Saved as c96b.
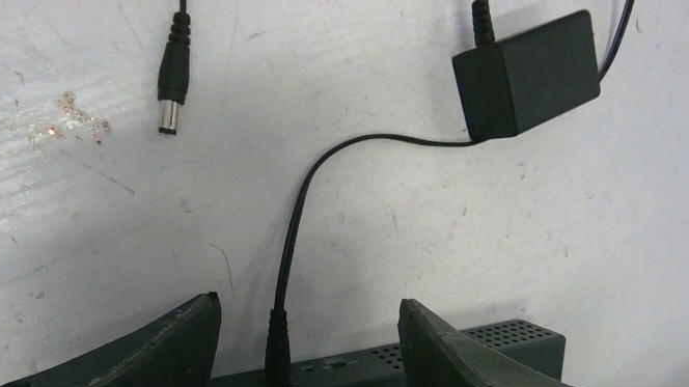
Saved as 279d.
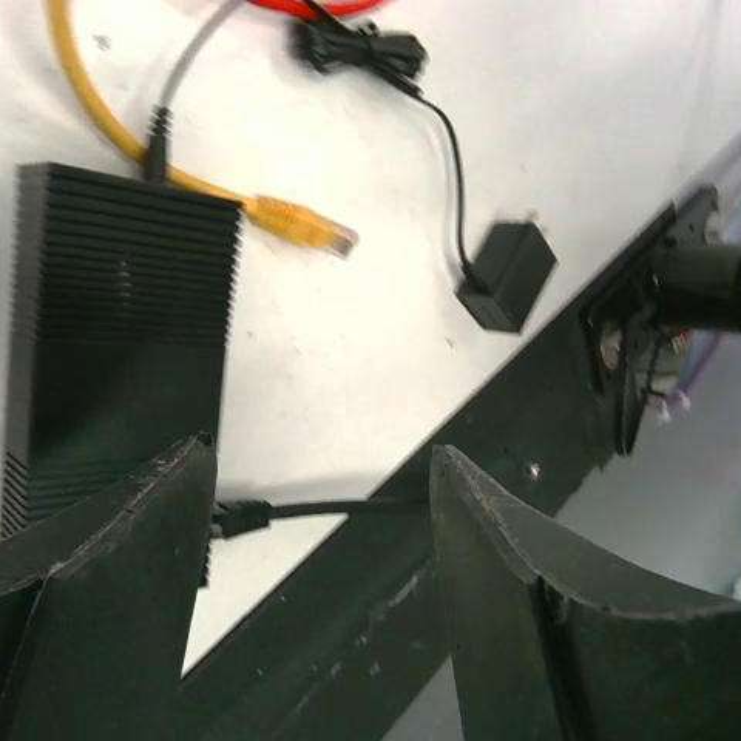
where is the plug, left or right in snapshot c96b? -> Left
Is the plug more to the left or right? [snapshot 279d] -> Right
